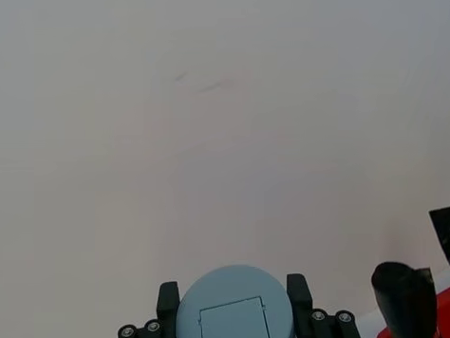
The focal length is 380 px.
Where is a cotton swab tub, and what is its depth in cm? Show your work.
Pixel: (235, 332)
Edges: (177, 322), (292, 316)
Size in pixels = √((292 − 177)² + (322 − 316)²) = 115 px
Physical size ≈ 5.1 cm
Depth = focal length × physical size ÷ size in pixels = 380 × 5.1 ÷ 115 = 16.9 cm
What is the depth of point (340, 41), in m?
0.394
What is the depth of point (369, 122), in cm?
42.5
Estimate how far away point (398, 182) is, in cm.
45.4
